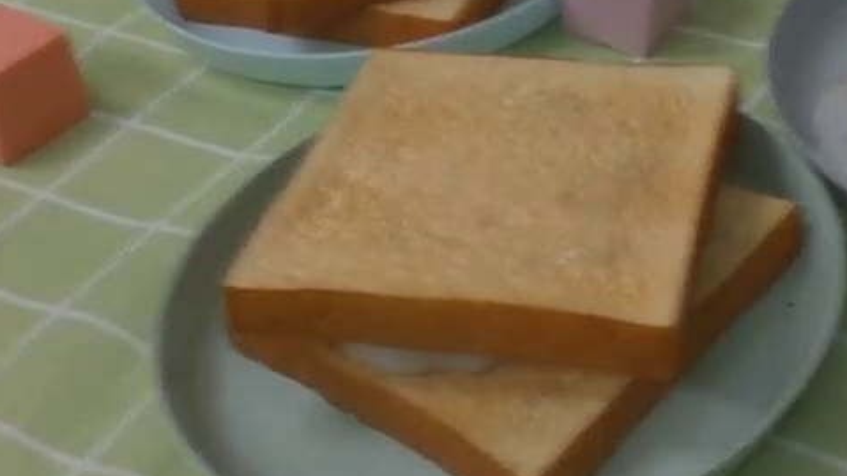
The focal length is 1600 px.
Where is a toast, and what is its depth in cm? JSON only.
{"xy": [481, 227], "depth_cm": 42.3}
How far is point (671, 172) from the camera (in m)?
0.438
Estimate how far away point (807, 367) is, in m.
0.408
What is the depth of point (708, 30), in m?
0.575
